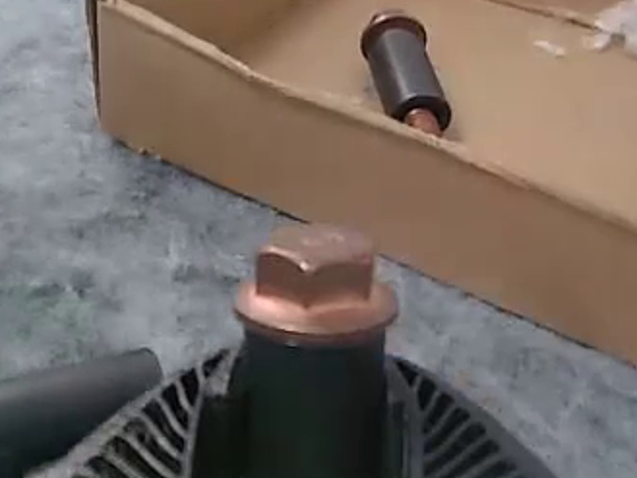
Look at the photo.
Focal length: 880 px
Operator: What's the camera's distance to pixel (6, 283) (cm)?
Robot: roughly 20.2 cm
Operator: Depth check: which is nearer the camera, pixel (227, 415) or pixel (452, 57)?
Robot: pixel (227, 415)
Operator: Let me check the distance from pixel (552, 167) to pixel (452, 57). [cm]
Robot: roughly 6.7 cm
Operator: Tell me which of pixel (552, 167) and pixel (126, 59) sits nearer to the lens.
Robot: pixel (126, 59)
